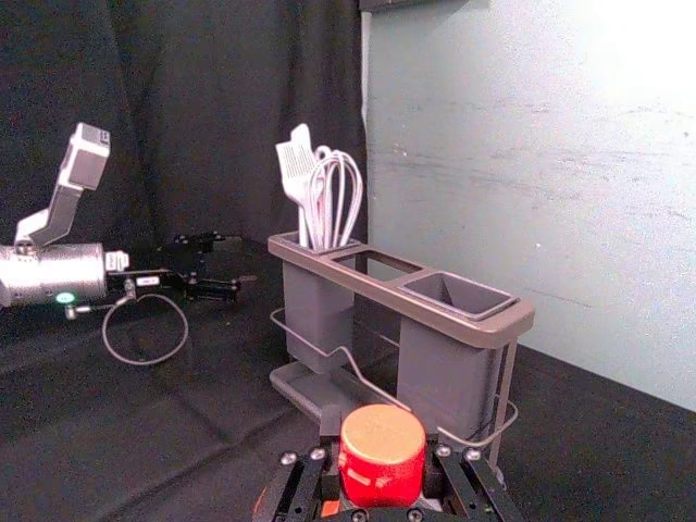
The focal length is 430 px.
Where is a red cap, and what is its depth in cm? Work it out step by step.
Position in the image: (383, 455)
Edges: (338, 455), (425, 455)
Apparent size = 425 - 338 = 87 px
Physical size ~ 2.6 cm
Distance = focal length * physical size / apparent size = 430 * 2.6 / 87 = 12.9 cm
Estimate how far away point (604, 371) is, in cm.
75.3
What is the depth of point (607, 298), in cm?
72.2
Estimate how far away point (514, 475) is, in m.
0.348
